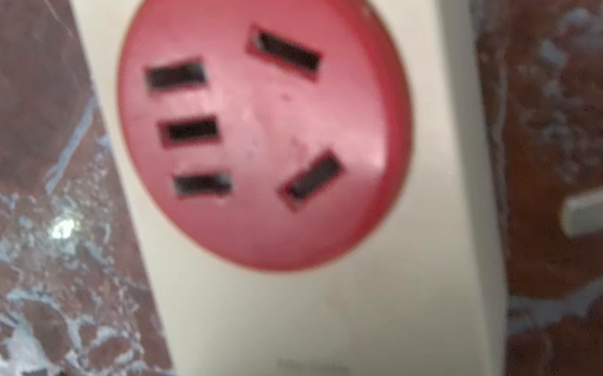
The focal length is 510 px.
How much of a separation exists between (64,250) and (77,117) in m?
0.033

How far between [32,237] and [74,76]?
4.4 cm

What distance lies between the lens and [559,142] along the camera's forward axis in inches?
3.01

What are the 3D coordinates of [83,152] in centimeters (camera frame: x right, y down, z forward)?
(-4.7, -0.8, 11.2)

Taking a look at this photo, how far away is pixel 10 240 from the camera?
0.432 feet

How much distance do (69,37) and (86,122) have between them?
1.7 cm

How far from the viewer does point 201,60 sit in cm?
5.7

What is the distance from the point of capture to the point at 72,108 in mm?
109

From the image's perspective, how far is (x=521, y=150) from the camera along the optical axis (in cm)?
7.9

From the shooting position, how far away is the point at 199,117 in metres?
0.060

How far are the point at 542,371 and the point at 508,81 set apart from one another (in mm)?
47

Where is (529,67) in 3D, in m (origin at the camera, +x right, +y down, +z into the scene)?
(0.034, -0.017, 0.074)

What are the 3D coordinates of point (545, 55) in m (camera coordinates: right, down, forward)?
(0.035, -0.018, 0.072)

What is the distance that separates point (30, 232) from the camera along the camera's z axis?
128 millimetres

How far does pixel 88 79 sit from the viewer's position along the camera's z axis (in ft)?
0.342

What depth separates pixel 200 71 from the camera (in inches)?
2.32
